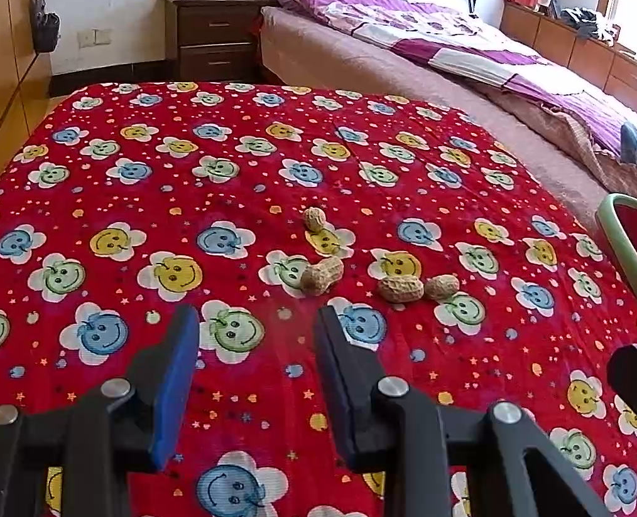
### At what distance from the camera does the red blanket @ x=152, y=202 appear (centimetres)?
26.5

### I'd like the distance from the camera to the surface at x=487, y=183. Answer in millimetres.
370

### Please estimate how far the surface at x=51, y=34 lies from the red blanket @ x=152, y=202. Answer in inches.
58.7

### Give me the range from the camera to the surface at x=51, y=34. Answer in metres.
1.072

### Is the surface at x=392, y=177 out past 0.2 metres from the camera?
Yes.

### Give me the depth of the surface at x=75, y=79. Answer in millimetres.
1563

